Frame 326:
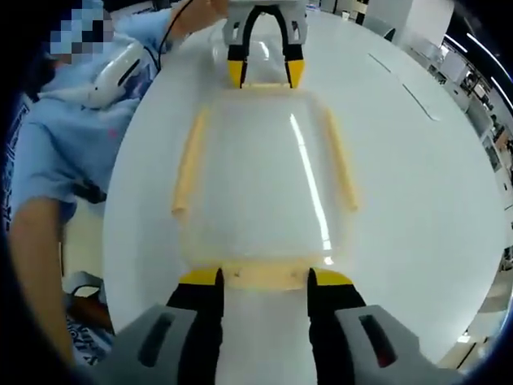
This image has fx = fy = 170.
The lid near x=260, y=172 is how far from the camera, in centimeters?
15.5
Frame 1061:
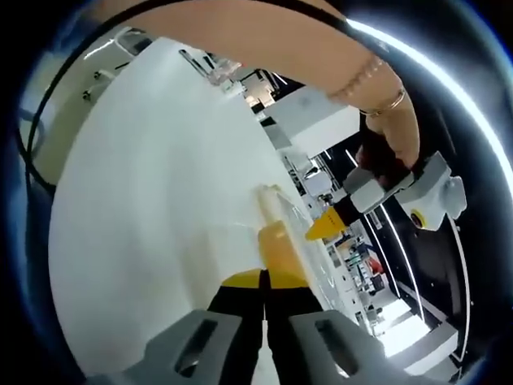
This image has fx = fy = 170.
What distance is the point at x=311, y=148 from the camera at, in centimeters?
347.7
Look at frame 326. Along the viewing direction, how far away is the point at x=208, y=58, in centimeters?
27.7
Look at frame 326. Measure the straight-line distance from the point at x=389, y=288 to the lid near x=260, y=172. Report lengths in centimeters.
16.8
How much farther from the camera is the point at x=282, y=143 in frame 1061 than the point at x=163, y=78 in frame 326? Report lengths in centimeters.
154.5
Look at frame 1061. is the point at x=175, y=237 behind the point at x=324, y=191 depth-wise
No
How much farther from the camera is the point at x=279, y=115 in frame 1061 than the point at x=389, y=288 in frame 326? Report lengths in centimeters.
314.2
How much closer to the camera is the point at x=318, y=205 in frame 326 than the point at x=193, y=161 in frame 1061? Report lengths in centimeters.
7.1
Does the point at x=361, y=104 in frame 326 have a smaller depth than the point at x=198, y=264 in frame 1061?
No
